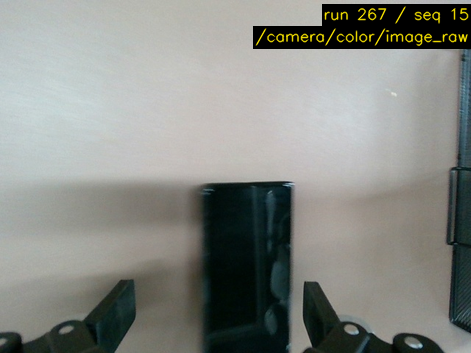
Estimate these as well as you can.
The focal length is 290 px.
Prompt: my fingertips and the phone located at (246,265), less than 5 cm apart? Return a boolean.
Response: true

